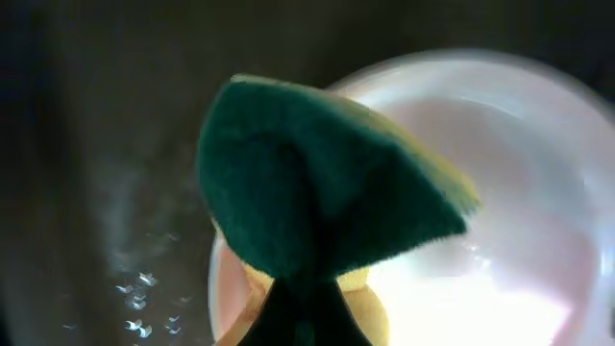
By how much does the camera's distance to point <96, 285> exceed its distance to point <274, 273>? 6.0 centimetres.
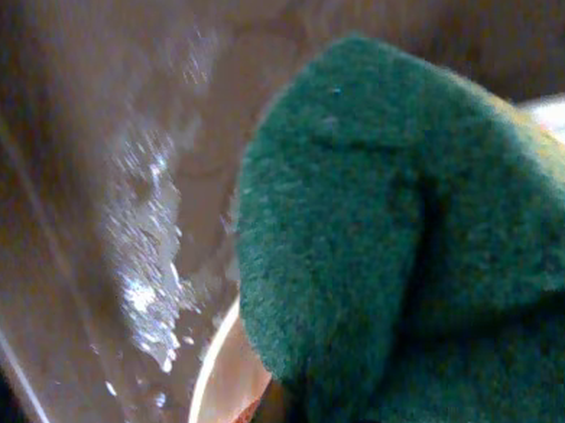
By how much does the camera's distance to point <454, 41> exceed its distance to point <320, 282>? 2.5 centimetres.
